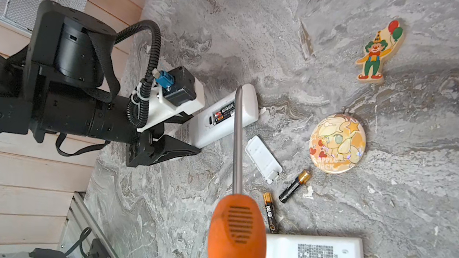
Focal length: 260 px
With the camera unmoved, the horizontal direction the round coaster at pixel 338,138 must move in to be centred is left.
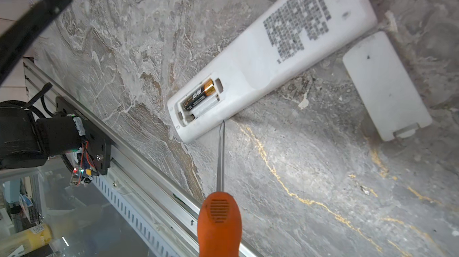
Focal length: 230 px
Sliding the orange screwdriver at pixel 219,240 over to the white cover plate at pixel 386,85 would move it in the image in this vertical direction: up.
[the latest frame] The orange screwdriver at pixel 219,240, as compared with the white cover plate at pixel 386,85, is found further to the left in the image.
